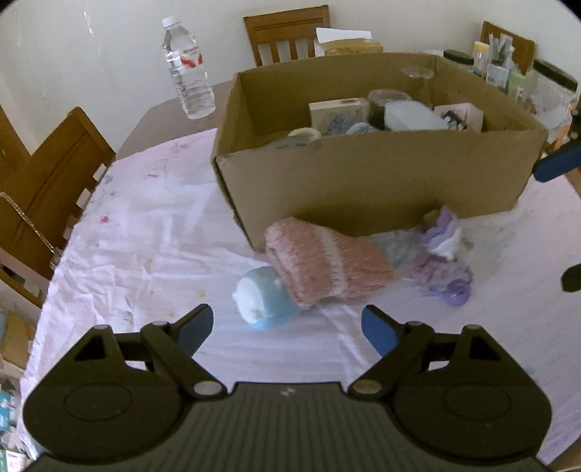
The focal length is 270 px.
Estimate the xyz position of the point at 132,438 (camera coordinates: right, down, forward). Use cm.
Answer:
(-2.9, 3.7, 3.5)

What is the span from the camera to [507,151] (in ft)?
0.512

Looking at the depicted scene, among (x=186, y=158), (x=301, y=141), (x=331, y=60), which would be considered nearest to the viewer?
(x=301, y=141)

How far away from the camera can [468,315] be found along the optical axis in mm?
174

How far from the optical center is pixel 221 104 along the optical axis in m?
0.497

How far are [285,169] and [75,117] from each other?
0.581 metres

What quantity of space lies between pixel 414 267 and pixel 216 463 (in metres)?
0.211

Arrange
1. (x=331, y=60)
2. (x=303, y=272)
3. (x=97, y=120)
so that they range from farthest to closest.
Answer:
(x=97, y=120)
(x=331, y=60)
(x=303, y=272)

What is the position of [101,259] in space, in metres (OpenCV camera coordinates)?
(-0.226, 0.019, 0.273)

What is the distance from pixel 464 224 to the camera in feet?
0.733

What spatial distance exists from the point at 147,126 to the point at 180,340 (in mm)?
586

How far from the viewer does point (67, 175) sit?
0.409 m

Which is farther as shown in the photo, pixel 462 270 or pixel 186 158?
pixel 186 158

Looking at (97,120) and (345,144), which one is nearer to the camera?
(345,144)

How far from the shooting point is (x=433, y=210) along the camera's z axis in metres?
0.211

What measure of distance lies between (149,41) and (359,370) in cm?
147.4

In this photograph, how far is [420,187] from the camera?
18.7 cm

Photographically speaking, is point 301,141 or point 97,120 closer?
point 301,141

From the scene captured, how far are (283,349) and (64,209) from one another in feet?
1.668

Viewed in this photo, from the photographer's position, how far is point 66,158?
0.405 m

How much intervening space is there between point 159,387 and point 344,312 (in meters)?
0.162

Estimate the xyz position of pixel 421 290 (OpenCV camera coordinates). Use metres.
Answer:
(0.107, 0.037, 0.195)

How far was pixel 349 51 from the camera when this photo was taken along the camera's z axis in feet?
1.430
